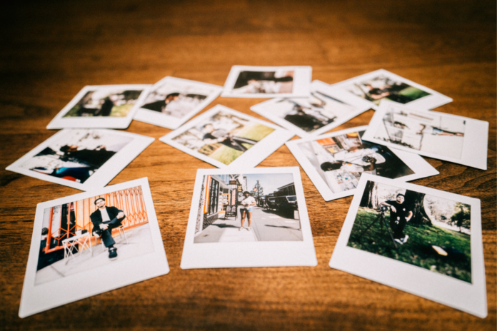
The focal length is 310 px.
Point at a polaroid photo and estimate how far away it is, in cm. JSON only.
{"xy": [415, 242], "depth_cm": 15.5}
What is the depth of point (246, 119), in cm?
23.3
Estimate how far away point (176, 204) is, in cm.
18.1
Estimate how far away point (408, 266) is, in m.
0.148
